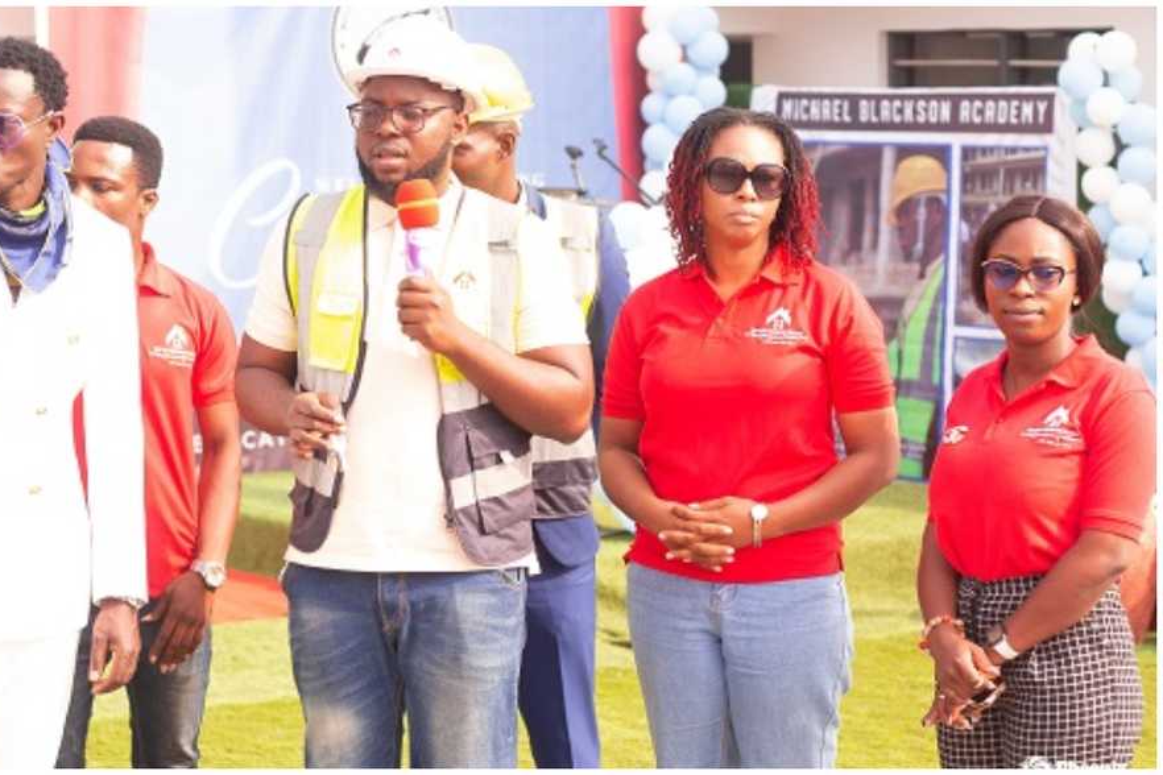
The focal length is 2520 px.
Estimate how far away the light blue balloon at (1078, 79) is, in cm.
1129.7
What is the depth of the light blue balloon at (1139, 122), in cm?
1100.0
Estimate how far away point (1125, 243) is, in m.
10.914
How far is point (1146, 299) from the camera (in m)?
10.820
